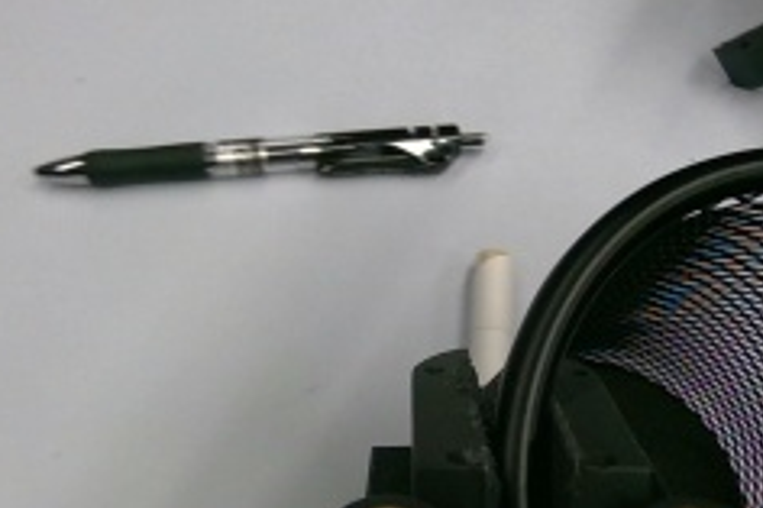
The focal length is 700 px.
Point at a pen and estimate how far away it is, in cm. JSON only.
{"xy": [396, 150], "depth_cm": 24.0}
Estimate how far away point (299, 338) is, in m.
0.221
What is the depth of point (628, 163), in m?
0.256
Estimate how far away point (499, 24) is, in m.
0.274
